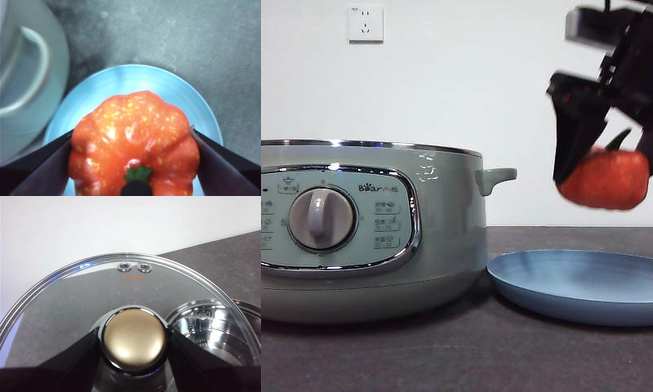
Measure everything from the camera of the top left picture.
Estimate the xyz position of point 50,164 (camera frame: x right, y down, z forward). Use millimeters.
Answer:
(-41, 33, 91)

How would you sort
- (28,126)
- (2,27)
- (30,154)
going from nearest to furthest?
(30,154) → (2,27) → (28,126)

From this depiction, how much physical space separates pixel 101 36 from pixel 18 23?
14.0cm

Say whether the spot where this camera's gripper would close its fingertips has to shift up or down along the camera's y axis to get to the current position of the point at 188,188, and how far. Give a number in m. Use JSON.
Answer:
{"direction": "down", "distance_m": 0.022}

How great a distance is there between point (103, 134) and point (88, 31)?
22.3cm

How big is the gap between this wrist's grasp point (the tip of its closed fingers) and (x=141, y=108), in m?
0.039

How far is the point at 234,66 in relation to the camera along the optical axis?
0.249m

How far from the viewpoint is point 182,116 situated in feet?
0.347

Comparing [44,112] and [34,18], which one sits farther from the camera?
[44,112]

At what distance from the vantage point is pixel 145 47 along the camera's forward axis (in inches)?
10.43

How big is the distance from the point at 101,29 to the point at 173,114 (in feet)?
0.715

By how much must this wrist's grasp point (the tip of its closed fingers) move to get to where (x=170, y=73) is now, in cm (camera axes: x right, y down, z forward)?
(4.5, -5.5, 9.2)

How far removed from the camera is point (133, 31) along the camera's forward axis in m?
0.272

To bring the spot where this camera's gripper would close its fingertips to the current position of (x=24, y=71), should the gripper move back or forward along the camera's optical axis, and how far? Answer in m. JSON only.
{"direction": "forward", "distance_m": 0.018}

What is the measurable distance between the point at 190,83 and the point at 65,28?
0.202 metres

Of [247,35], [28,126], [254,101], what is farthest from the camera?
[247,35]

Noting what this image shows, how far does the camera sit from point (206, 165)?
0.104 meters

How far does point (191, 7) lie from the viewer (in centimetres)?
27.4

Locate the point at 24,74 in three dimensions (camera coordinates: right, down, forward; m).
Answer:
(-0.090, -0.019, 0.153)

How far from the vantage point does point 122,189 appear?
0.069m

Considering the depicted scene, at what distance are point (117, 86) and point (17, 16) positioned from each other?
13.2cm

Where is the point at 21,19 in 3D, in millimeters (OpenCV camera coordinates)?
(-90, -62, 147)

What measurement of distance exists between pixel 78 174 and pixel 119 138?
29 millimetres

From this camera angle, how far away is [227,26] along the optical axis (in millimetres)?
263

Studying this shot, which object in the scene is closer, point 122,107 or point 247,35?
point 122,107

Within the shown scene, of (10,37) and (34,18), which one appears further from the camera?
(34,18)

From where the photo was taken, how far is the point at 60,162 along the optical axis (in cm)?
10.0
